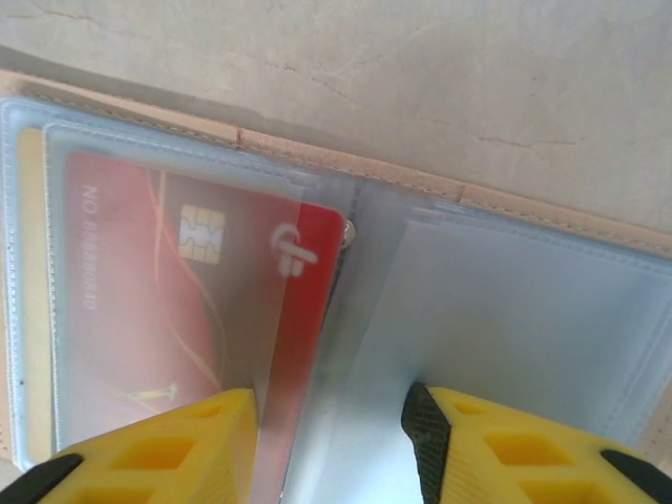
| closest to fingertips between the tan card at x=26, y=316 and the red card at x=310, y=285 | The red card. |
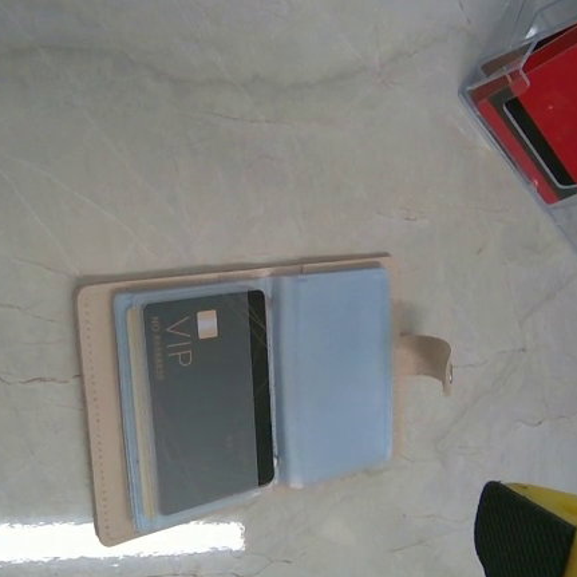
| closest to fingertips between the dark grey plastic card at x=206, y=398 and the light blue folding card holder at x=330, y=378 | The dark grey plastic card. |
